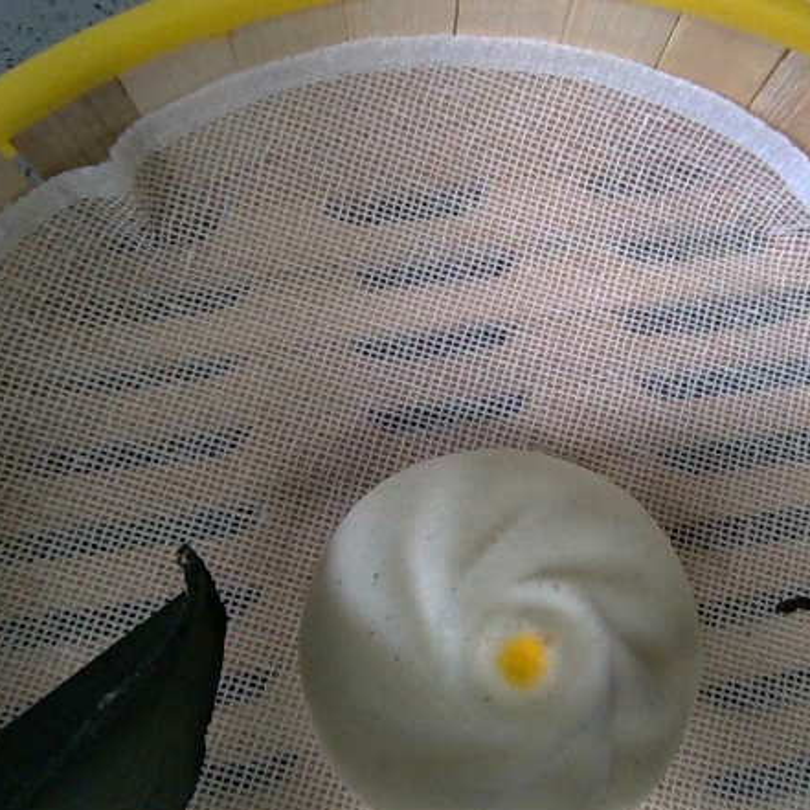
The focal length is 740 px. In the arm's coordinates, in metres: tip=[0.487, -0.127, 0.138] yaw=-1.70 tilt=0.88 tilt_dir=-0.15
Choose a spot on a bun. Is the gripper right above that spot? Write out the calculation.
Bun: at (500, 651)
Where the gripper would land: (522, 606)
Offset right in the picture: about -0.004 m
Offset up in the picture: about -0.008 m
Picture right, in the arm's axes = (cos(yaw), sin(yaw)) = (cos(-1.70), sin(-1.70)) = (-0.129, -0.992)
Picture up, in the arm's axes = (-sin(yaw), cos(yaw)) = (0.992, -0.129)
Move = offset right * picture right + offset up * picture up = -0.004 * (-0.129, -0.992) + (-0.008) * (0.992, -0.129) = (-0.007, 0.005) m
Goal = tip + move = (0.487, -0.127) + (-0.007, 0.005) = (0.480, -0.122) m
Length of the move = sqrt((-0.007)^2 + 0.005^2) = 0.009 m
Lined up (within 0.02 m)? 0.009 < 0.02, so yes
